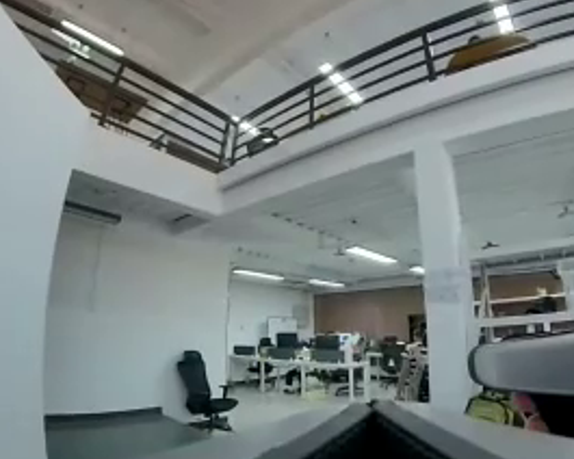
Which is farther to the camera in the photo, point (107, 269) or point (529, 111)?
point (107, 269)

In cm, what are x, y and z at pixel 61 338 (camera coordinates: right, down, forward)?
(-252.4, 116.2, 330.7)

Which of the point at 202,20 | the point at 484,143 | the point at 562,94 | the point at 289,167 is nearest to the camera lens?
the point at 562,94

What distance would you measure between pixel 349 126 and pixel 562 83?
147.0 centimetres

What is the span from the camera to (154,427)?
3.29 metres

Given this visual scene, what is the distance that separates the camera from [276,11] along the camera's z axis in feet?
12.81

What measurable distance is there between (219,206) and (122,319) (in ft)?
5.99

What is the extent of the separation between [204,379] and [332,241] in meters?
2.60

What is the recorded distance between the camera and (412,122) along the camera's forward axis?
6.822 feet

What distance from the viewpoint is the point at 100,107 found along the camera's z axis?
10.423 feet

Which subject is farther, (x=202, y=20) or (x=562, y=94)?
(x=202, y=20)

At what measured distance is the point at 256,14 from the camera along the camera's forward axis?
4.20 metres

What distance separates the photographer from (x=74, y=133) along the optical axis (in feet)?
4.67

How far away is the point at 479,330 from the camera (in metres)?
1.62

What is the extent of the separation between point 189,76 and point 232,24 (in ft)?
3.59

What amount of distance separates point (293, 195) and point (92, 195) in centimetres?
242.6

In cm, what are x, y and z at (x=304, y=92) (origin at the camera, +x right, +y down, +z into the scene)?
(15.1, -147.0, 338.2)

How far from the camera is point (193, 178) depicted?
3.60 m

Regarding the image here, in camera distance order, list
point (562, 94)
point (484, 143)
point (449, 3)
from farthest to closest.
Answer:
point (449, 3), point (484, 143), point (562, 94)

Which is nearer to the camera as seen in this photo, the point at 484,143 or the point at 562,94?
the point at 562,94

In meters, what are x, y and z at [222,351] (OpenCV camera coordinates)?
(-0.967, 1.742, 4.608)

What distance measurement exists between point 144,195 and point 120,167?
1.260 ft

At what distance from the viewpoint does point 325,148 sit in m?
2.60
